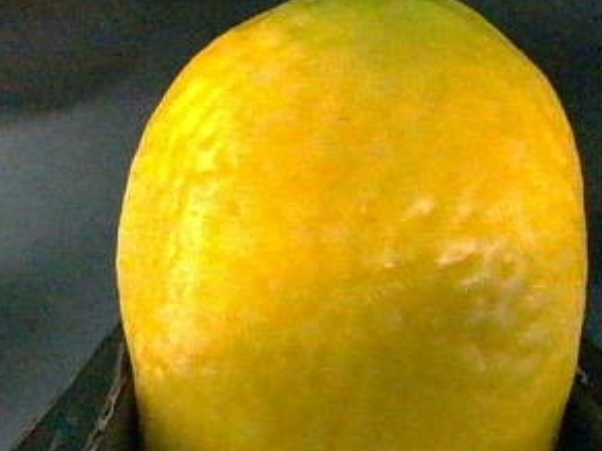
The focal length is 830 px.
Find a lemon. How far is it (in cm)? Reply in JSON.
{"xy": [354, 228], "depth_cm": 7.1}
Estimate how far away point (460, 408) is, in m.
0.073
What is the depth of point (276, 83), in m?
0.076
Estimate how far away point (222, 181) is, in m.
0.074
